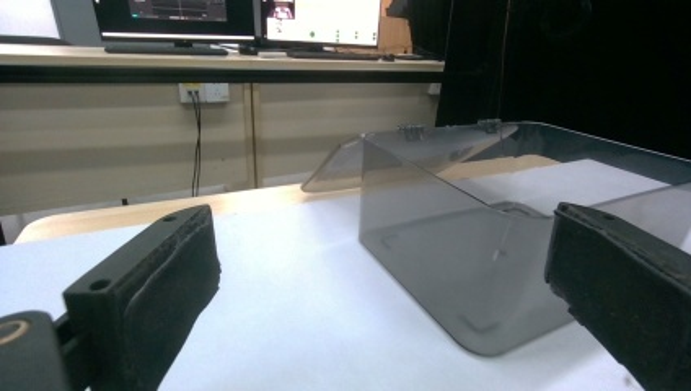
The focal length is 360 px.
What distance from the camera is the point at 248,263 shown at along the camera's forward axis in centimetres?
28.7

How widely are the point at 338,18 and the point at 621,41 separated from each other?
114.7cm

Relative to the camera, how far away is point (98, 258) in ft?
0.928

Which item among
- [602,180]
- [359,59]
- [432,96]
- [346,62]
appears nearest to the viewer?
[602,180]

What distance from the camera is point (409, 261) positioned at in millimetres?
257

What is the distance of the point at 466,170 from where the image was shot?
38.3 cm

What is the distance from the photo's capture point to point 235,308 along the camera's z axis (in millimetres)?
241

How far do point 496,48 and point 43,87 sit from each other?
1.549m

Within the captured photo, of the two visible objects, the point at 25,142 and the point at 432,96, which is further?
the point at 432,96

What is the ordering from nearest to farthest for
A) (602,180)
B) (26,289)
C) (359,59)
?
(26,289)
(602,180)
(359,59)

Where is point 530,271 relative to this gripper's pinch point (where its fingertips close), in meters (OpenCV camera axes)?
(0.092, 0.034, 0.080)

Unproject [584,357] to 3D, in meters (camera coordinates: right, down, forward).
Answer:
(0.149, 0.101, 0.220)

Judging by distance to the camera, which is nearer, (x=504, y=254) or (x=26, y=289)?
(x=504, y=254)

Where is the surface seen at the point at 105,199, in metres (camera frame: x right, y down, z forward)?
(-0.880, 0.013, 1.283)

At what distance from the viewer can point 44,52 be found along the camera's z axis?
1.134 meters

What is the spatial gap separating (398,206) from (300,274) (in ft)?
0.308

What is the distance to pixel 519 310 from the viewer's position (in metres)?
0.207

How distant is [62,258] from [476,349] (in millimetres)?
316

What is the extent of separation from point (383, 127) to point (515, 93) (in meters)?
0.608

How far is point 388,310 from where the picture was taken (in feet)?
0.813

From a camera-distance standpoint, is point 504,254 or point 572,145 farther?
point 572,145

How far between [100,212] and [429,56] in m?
1.983

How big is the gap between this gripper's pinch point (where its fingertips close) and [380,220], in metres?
0.174

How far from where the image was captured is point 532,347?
22.5cm

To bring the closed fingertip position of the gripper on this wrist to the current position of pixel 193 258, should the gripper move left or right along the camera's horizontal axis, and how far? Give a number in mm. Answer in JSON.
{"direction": "left", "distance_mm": 44}

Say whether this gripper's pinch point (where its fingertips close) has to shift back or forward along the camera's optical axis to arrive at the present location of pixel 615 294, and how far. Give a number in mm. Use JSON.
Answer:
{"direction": "back", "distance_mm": 40}

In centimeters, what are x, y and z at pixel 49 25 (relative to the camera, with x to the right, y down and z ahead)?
(-218.1, -125.8, 258.7)
